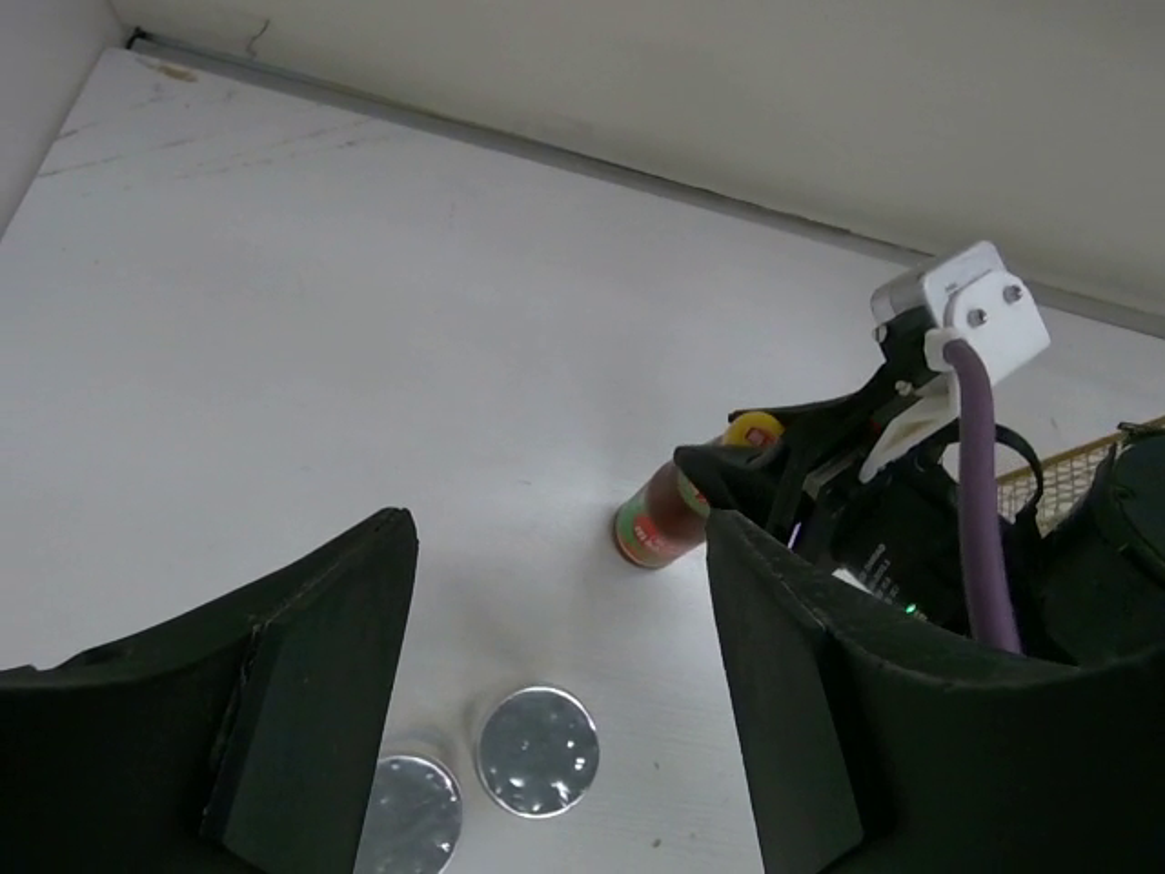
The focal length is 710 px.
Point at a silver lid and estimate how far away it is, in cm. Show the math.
Pixel: (539, 741)
Opposite edges: (537, 687), (537, 816)
Apparent size = 816 - 687 = 129 px
Actual size ~ 5.5 cm
Depth = focal length * actual size / apparent size = 710 * 5.5 / 129 = 30.3 cm
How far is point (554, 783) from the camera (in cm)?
32.0
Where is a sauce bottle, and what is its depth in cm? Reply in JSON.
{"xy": [661, 518], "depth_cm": 41.5}
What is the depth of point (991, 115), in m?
0.507
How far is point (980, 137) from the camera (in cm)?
52.7
